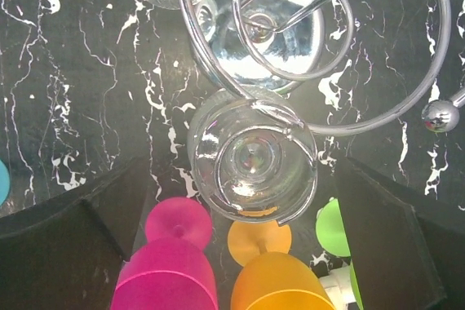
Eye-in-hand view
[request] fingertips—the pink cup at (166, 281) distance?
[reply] 133 millimetres
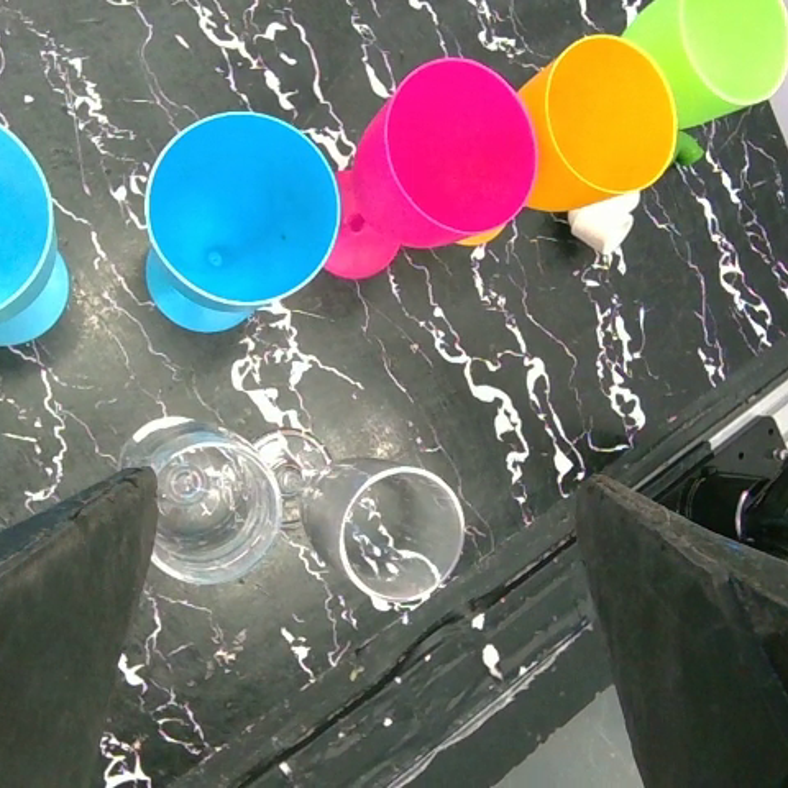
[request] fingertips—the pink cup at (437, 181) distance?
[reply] 301 millimetres
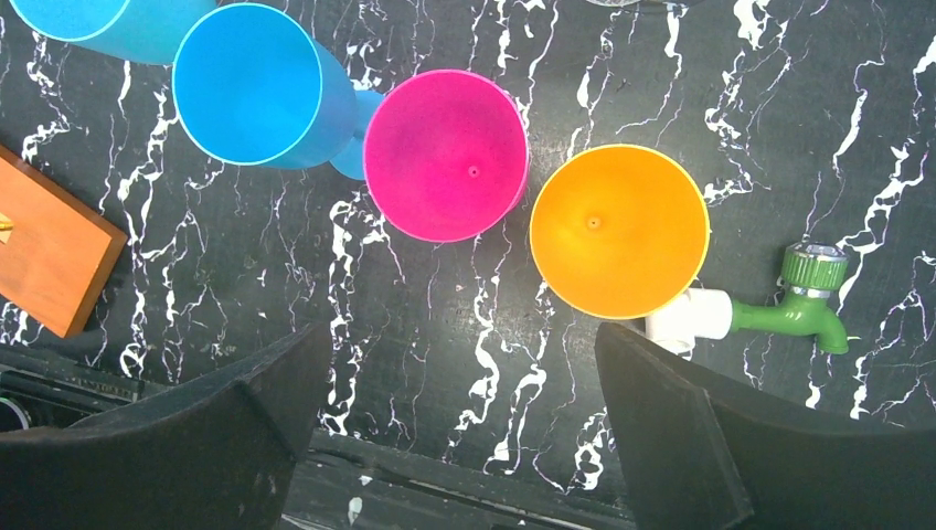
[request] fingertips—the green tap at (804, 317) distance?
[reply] 325 millimetres
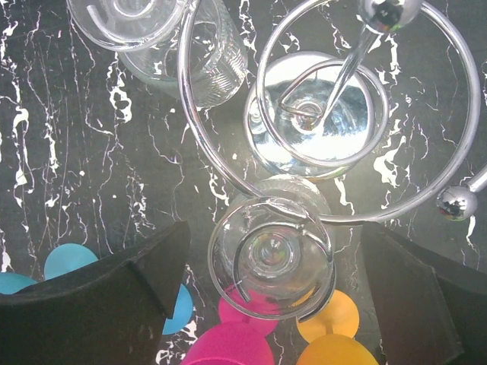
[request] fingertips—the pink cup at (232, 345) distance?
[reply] 148 millimetres
